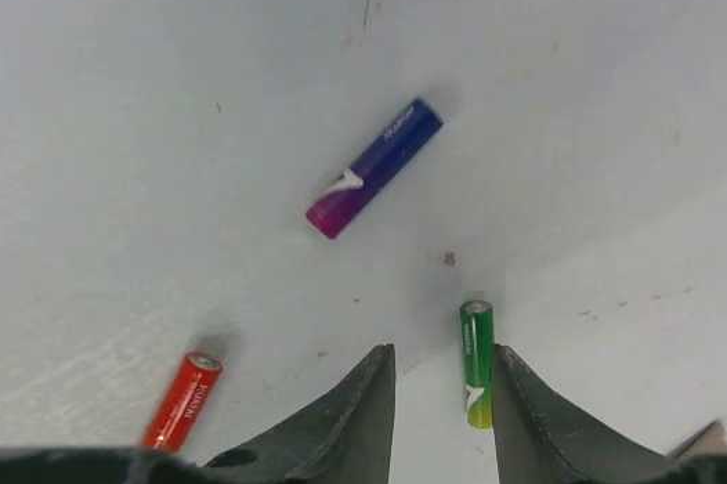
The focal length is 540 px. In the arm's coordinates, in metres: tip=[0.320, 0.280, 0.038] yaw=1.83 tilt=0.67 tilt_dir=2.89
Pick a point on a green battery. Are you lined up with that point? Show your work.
Green battery: at (477, 321)
Spot straight below the gripper: (418, 329)
Error right in the image ~ 0.017 m
Error up in the image ~ 0.003 m
Image right, in the arm's axes = (cos(yaw), sin(yaw)) = (cos(1.83), sin(1.83)) = (-0.256, 0.967)
Image up, in the arm's axes = (-sin(yaw), cos(yaw)) = (-0.967, -0.256)
Move = error right * image right + error up * image up = 0.017 * (-0.256, 0.967) + 0.003 * (-0.967, -0.256) = (-0.007, 0.016) m
Target = tip + move = (0.320, 0.280) + (-0.007, 0.016) = (0.313, 0.296) m
Length of the move = sqrt((-0.007)**2 + 0.016**2) = 0.017 m
Lined up (within 0.02 m)? 0.017 < 0.02, so yes
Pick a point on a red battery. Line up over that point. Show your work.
Red battery: at (185, 397)
Spot straight below the gripper: (418, 329)
Error right in the image ~ -0.066 m
Error up in the image ~ -0.006 m
Image right, in the arm's axes = (cos(yaw), sin(yaw)) = (cos(1.83), sin(1.83)) = (-0.256, 0.967)
Image up, in the arm's axes = (-sin(yaw), cos(yaw)) = (-0.967, -0.256)
Move = error right * image right + error up * image up = -0.066 * (-0.256, 0.967) + (-0.006) * (-0.967, -0.256) = (0.023, -0.062) m
Target = tip + move = (0.320, 0.280) + (0.023, -0.062) = (0.343, 0.218) m
Length of the move = sqrt(0.023**2 + (-0.062)**2) = 0.066 m
Lined up before moving (within 0.02 m)? 0.066 >= 0.02, so no
